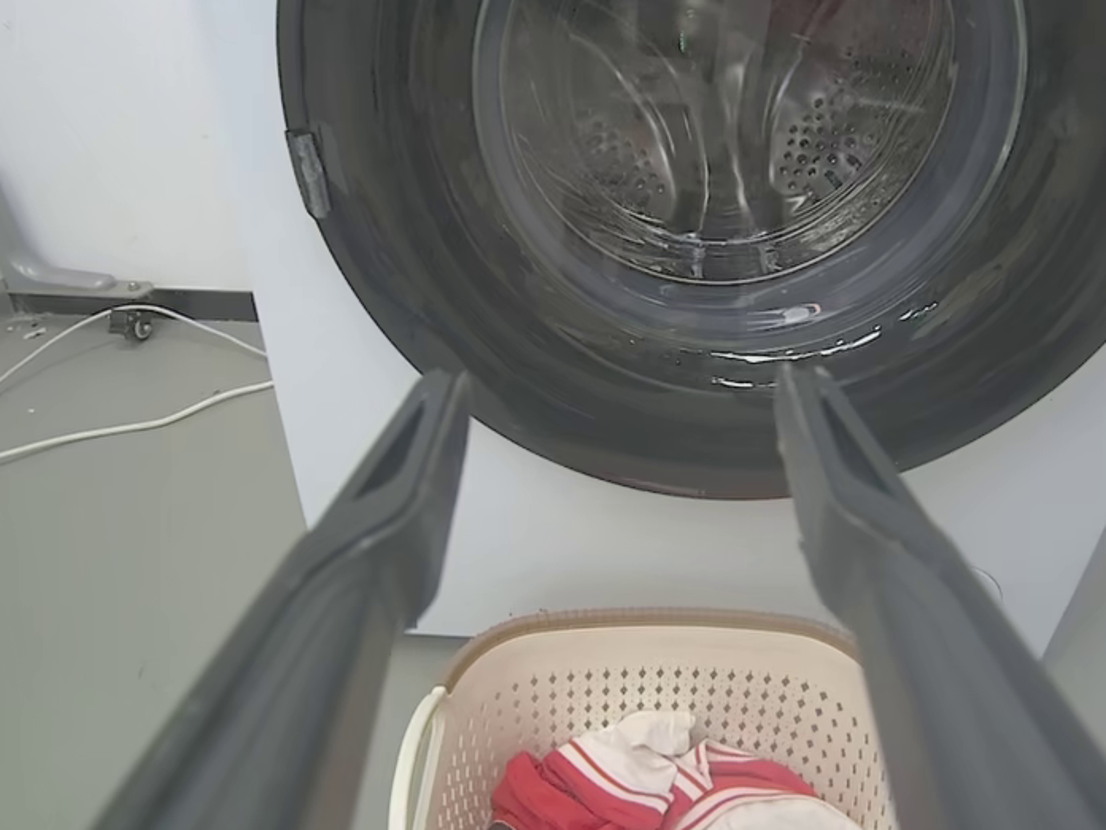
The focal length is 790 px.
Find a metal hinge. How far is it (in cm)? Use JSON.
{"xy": [309, 170], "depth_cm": 42.5}
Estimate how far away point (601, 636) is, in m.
0.544
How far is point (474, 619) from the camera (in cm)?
65.2
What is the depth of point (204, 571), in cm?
77.2
